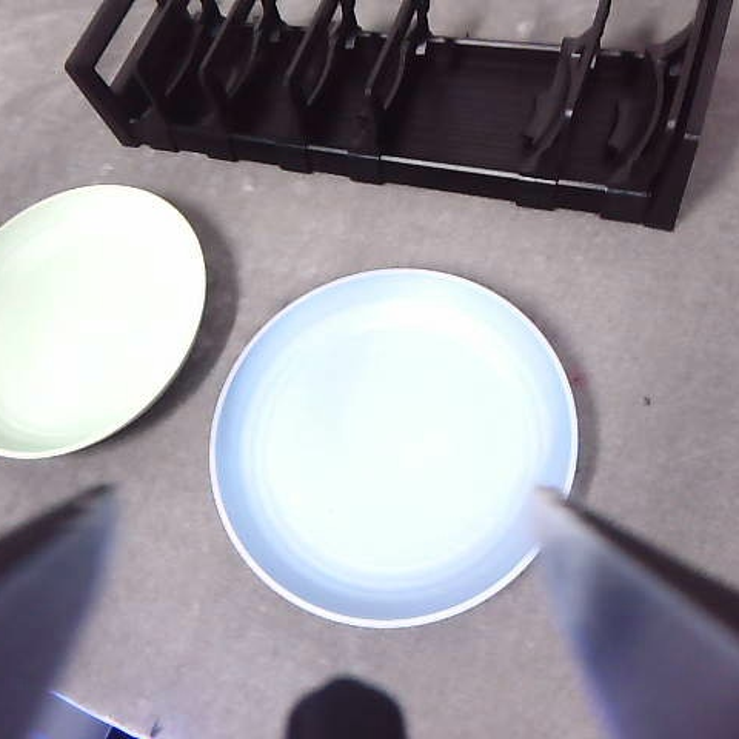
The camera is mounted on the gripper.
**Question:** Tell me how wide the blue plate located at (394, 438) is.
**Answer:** roughly 20.3 centimetres

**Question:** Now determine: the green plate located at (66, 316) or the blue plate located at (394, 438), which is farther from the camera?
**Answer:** the green plate

